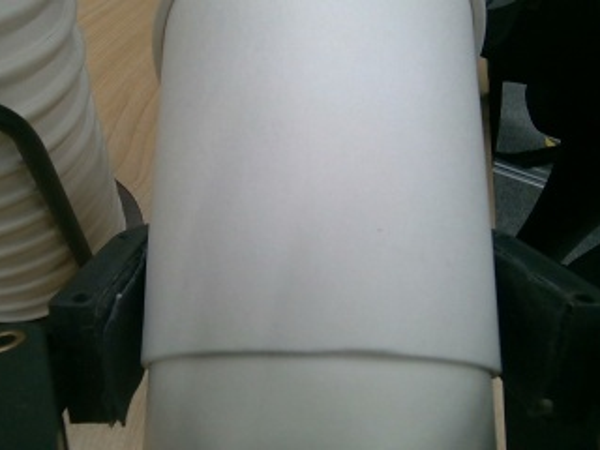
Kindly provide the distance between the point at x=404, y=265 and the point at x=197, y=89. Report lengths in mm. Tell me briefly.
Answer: The distance is about 42 millimetres.
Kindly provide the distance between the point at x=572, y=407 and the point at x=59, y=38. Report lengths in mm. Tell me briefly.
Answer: The distance is about 139 millimetres.
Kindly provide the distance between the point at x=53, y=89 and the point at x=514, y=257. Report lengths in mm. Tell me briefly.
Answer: The distance is about 121 millimetres.
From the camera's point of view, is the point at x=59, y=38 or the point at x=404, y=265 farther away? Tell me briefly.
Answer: The point at x=59, y=38, I'd say.
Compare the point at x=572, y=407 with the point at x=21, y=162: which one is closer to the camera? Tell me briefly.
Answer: The point at x=572, y=407 is nearer the lens.
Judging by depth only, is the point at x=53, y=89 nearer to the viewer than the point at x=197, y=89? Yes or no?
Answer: No
